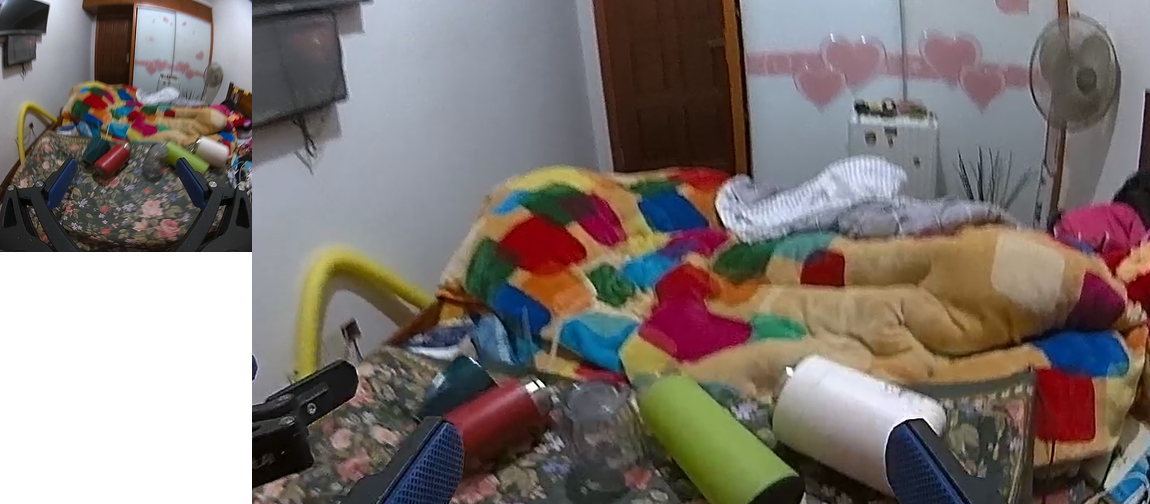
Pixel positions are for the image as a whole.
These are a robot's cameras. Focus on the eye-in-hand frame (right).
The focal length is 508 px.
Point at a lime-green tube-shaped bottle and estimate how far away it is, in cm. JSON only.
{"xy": [726, 454], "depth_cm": 37.1}
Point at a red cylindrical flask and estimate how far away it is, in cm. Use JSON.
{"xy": [502, 413], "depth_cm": 46.5}
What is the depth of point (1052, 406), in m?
0.496
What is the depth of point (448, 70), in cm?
176.9
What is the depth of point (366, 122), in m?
1.408
